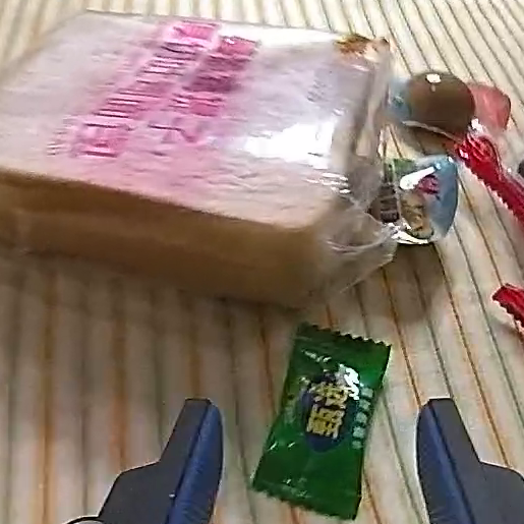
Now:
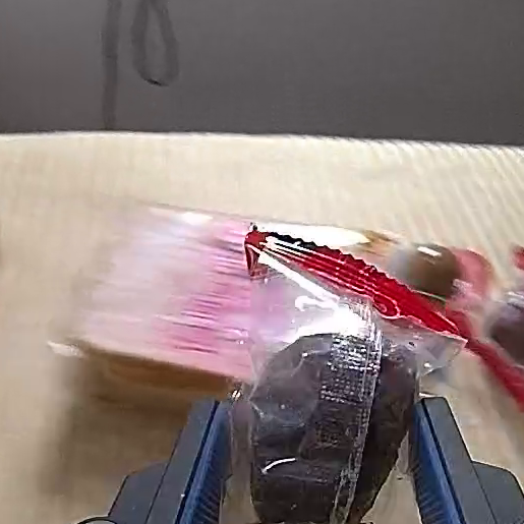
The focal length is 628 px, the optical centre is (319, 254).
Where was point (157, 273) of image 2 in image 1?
[78, 76]
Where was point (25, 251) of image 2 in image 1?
out of view
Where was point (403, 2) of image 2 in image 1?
out of view
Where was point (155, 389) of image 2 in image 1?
[58, 217]
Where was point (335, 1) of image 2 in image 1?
out of view
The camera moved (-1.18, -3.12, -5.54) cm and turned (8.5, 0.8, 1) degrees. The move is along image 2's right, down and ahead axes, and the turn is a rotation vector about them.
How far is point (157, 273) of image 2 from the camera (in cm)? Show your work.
In image 1: (78, 76)
Lens distortion: too large to triangulate
Estimated depth ≈ 22.1 cm
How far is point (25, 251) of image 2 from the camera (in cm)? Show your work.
In image 1: out of view, so can't triangulate
Estimated depth ≈ 25.6 cm
